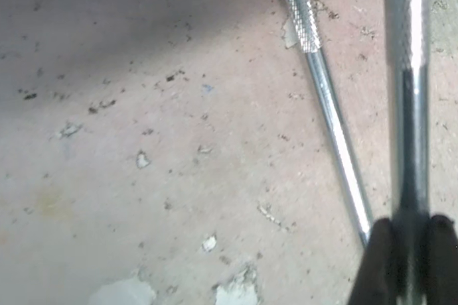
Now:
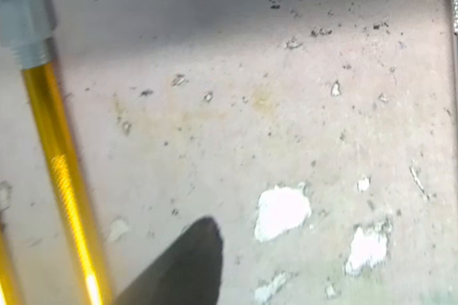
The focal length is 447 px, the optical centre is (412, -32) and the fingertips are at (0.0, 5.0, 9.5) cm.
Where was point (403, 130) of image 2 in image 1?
[238, 173]
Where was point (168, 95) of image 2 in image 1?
out of view
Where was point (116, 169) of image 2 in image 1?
out of view
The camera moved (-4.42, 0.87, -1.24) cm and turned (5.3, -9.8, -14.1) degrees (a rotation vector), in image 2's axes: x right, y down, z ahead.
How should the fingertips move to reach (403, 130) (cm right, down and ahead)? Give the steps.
In image 1: (238, 173)
Lens distortion: small
Corrected for the turn = (238, 173) rotated by (-5.3, 9.8, 14.1) degrees = (267, 171)
Shift in x = 267 - 403 = -136 px
Pixels from centre = 267 - 412 = -145 px
Depth = (focal length * move right - pixels from centre * move ahead) / shift = (447 * (-4.42) - (-145) * (-1.24)) / (-136) = (-1975.74 - 179.8) / (-136) = -2155.54 / (-136) = 15.8 cm
Right of the camera ~ -0.3 cm
Down from the camera ~ 5.4 cm
Offset = (right, down, depth) - fingertips = (-0.3, 5.4, 15.8) - (0.0, 5.0, 9.5) = (-0.3, 0.4, 6.3) cm
Between the fingers? no
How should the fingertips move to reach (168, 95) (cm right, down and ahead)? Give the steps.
In image 1: out of view, so can't triangulate
Depth by eye ~ 14.8 cm
Right of the camera ~ -8.1 cm
Down from the camera ~ 3.9 cm
Offset = (right, down, depth) - fingertips = (-8.1, 3.9, 14.8) - (0.0, 5.0, 9.5) = (-8.1, -1.1, 5.3) cm
Between the fingers? no
